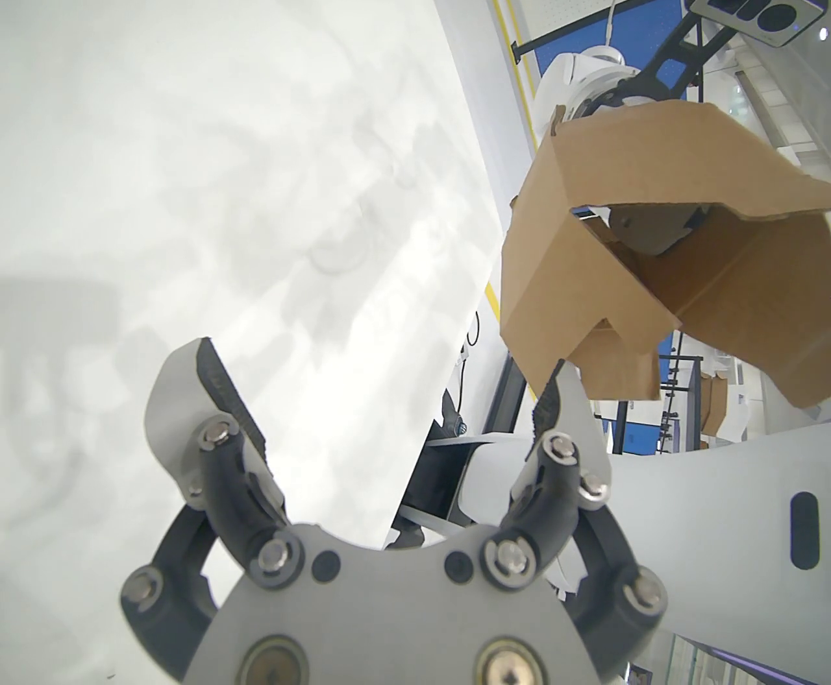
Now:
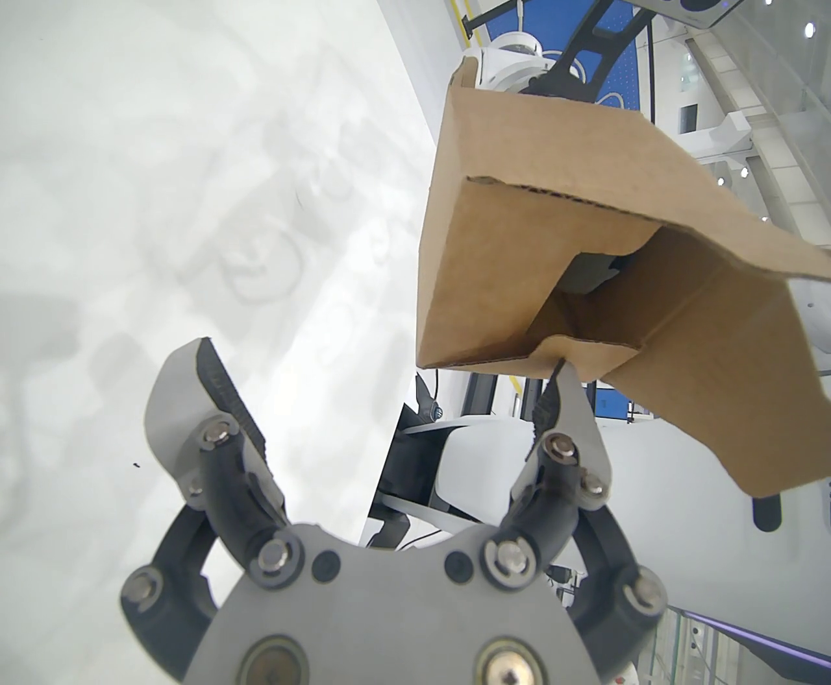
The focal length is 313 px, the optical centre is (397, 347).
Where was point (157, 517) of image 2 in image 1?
hidden
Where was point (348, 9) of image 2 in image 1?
[418, 34]
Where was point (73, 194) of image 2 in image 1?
[175, 185]
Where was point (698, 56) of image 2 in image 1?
[748, 89]
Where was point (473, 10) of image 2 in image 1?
[523, 36]
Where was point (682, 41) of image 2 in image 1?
[732, 74]
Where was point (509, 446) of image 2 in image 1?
hidden
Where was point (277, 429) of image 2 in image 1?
[323, 420]
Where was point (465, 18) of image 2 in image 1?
[514, 44]
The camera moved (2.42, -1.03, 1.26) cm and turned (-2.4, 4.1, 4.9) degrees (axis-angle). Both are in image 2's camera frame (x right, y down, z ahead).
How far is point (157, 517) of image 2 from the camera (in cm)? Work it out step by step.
In image 1: hidden, so can't triangulate
Depth ≈ 20.6 cm
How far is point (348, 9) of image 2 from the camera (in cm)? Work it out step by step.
In image 1: (418, 34)
Lens distortion: too large to triangulate
Depth ≈ 36.0 cm
